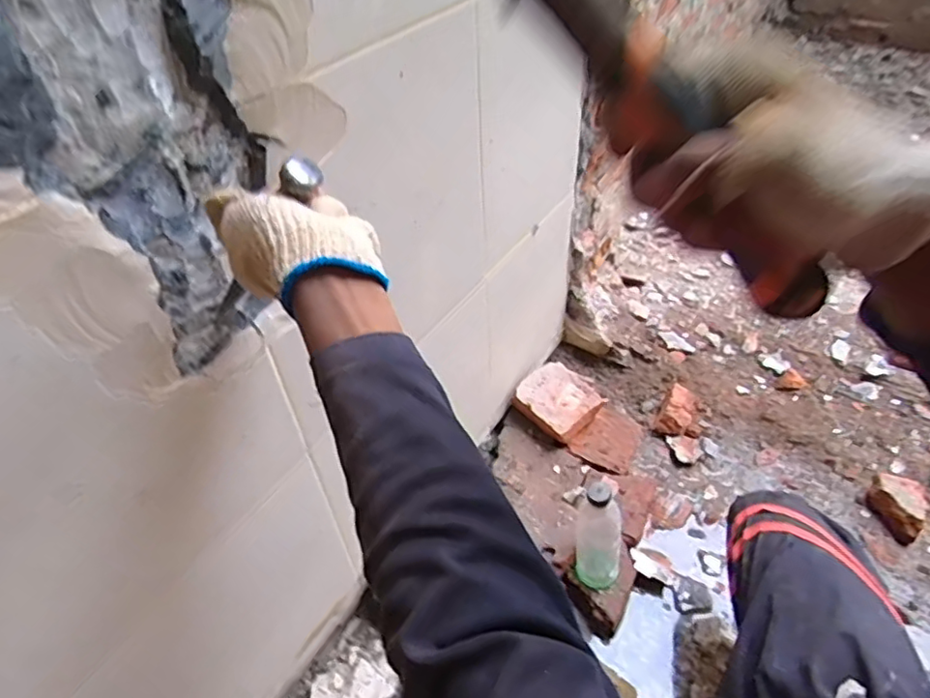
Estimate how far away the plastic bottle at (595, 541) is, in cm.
79.7
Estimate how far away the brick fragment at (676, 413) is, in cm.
105.5
